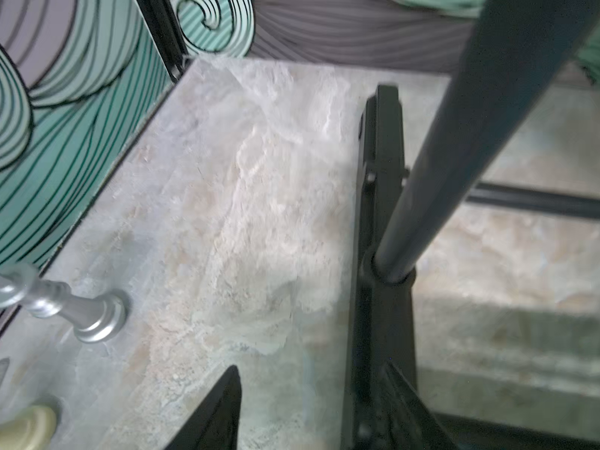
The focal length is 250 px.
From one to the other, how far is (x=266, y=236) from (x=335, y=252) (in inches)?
2.34

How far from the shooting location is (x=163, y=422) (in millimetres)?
154

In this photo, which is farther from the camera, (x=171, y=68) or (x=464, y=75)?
(x=171, y=68)

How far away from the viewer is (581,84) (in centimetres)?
32.1

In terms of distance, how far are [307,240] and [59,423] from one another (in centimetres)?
19.0

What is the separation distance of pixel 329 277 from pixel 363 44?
0.322 m

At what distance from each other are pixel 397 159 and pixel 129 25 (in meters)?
0.367

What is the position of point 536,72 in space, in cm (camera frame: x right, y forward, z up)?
(5.3, 5.4, 3.2)

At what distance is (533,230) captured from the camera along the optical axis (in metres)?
0.206

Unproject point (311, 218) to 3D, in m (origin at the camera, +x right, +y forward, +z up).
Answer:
(0.010, 0.221, 0.005)

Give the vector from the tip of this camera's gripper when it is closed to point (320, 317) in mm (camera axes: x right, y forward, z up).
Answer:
(11, 84, -10)

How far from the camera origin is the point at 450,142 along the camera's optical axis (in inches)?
3.01

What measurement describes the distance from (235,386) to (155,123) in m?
0.296

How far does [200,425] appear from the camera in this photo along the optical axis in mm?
66

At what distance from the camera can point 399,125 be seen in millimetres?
225

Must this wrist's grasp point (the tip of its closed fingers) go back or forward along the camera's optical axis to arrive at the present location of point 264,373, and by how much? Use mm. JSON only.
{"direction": "forward", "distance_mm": 69}

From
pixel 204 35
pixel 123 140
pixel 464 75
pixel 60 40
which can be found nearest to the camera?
pixel 464 75

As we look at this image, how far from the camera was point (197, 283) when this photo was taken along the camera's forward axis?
0.197 meters

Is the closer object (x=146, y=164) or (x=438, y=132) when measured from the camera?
(x=438, y=132)

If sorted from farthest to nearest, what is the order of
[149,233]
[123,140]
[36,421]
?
1. [123,140]
2. [149,233]
3. [36,421]

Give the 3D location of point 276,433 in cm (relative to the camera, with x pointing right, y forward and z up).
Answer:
(-1.3, 14.7, -11.5)

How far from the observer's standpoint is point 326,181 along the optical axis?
0.792 feet

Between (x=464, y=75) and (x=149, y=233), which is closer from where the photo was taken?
(x=464, y=75)

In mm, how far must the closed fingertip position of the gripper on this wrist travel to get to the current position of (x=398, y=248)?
68

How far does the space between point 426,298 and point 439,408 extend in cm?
6.4

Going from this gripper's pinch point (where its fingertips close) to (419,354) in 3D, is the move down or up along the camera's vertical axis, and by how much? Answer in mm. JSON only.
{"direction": "down", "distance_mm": 29}

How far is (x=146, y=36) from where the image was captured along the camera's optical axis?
0.356 m
